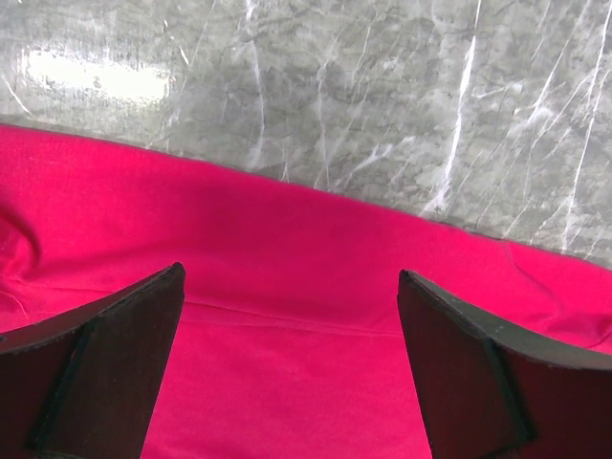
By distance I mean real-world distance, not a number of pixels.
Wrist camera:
The distance of the spot at pixel <110, 379> from the spot at pixel <21, 101> is about 147 millimeters.
The distance of the spot at pixel <193, 235> from the spot at pixel <424, 60> is about 164 millimeters.
The distance of the spot at pixel <525, 154> from the spot at pixel <252, 145> is about 184 millimeters.
The distance between the lens and the spot at pixel <193, 235> is 207 millimeters.
Of the spot at pixel <110, 379> and the spot at pixel <304, 275>, the camera is farther from the spot at pixel <304, 275>.
Measured from the camera, the closer of the spot at pixel <21, 101> and the spot at pixel <424, 60> is the spot at pixel <21, 101>.
